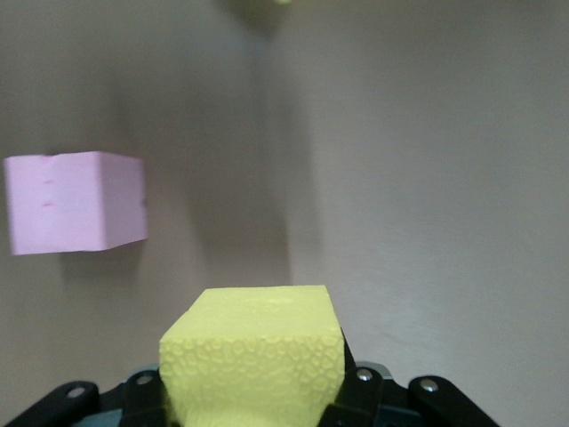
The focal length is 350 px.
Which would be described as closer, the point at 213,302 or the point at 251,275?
the point at 213,302

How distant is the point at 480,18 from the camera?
0.243 meters

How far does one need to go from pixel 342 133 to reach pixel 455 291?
14.3cm

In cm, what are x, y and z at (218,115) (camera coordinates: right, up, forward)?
(-5.2, 7.6, 26.1)

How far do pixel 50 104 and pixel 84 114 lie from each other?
0.099 feet

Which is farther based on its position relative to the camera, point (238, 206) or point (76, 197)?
point (238, 206)

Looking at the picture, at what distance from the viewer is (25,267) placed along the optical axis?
277 millimetres

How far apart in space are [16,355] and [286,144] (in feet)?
0.919

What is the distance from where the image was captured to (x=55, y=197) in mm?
207

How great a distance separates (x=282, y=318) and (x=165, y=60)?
224 mm

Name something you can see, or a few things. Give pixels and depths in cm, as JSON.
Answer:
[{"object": "yellow block", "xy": [253, 356], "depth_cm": 11.1}]

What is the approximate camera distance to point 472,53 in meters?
0.244

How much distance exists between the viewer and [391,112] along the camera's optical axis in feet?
0.822

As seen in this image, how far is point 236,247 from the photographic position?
264 millimetres

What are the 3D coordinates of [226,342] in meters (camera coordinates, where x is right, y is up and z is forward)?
(-0.020, -0.042, 0.112)

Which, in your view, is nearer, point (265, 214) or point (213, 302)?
point (213, 302)

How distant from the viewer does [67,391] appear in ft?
0.336

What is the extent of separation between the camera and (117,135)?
26.7 cm
